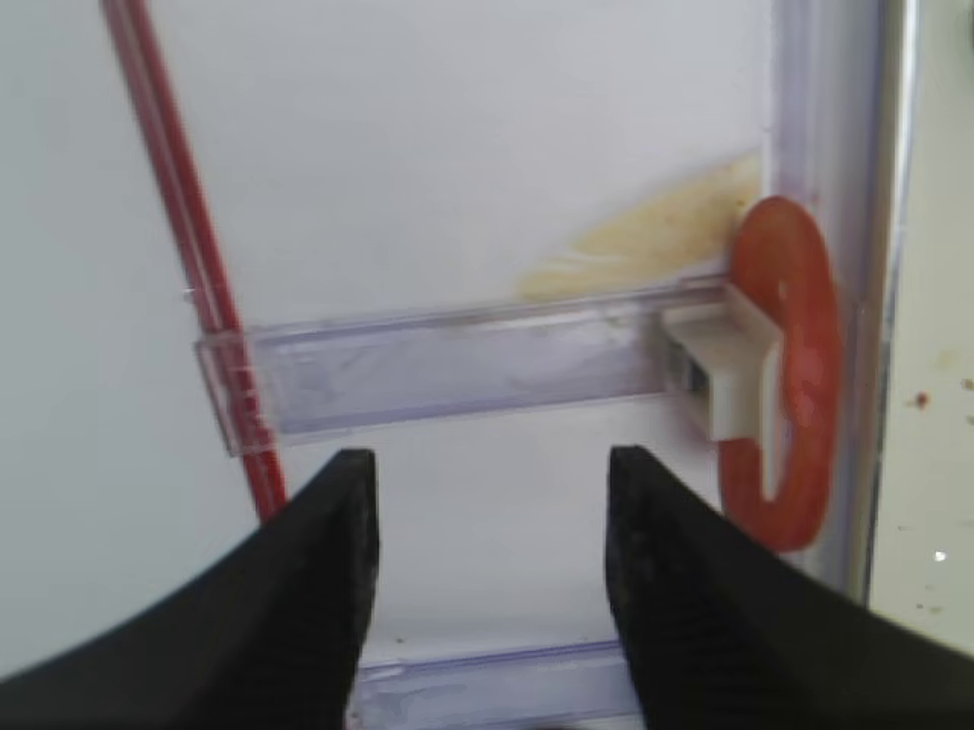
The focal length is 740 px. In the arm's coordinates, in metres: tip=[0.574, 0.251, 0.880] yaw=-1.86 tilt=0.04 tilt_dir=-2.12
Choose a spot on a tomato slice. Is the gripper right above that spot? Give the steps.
Tomato slice: pixel (779, 257)
Spot straight below the gripper: (473, 291)
Gap right in the picture ≈ 0.072 m
Gap up in the picture ≈ 0.019 m
Picture right, in the arm's axes = (cos(yaw), sin(yaw)) = (cos(-1.86), sin(-1.86)) = (-0.285, -0.958)
Picture up, in the arm's axes = (-sin(yaw), cos(yaw)) = (0.958, -0.285)
Move = gap right × picture right + gap up × picture up = 0.072 × (-0.285, -0.958) + 0.019 × (0.958, -0.285) = (-0.002, -0.074) m
Target = tip + move = (0.574, 0.251) + (-0.002, -0.074) = (0.572, 0.177) m
Distance to move = √((-0.002)² + (-0.074)²) = 0.074 m
Lined up (within 0.02 m)? 0.074 ≥ 0.02, so no
